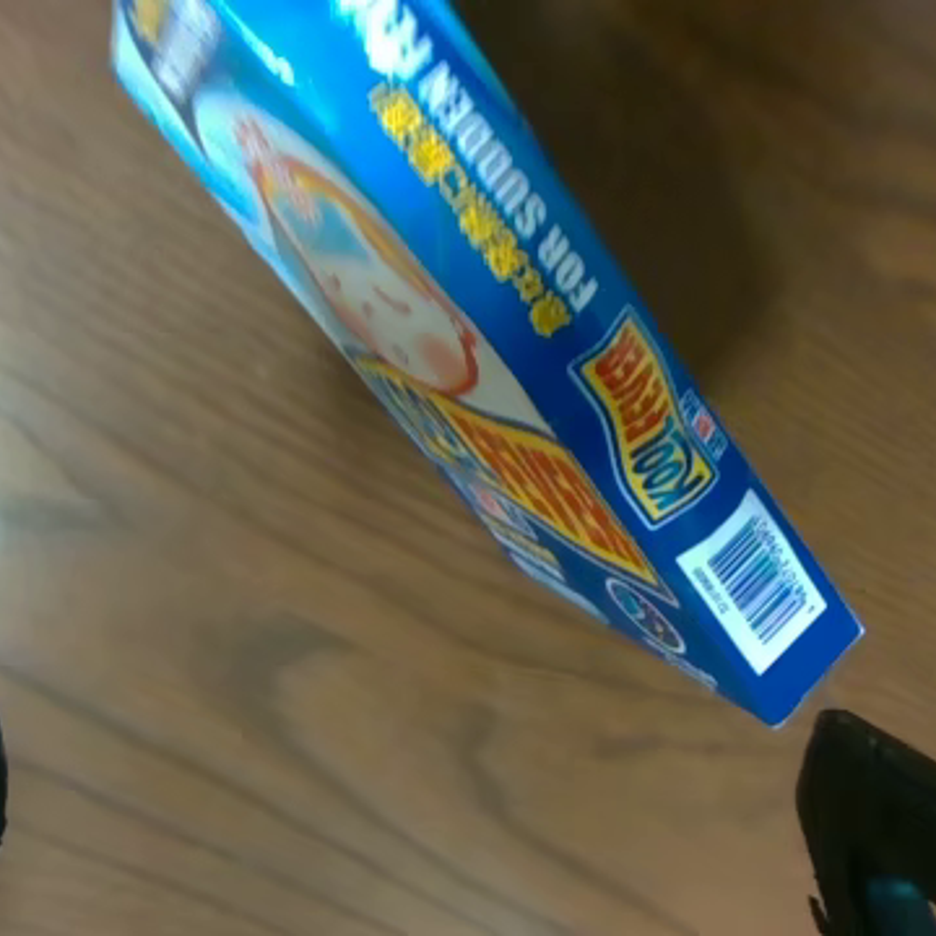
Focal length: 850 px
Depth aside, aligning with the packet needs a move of 0.9 cm left and 6.8 cm up.
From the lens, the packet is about 10.7 cm away.
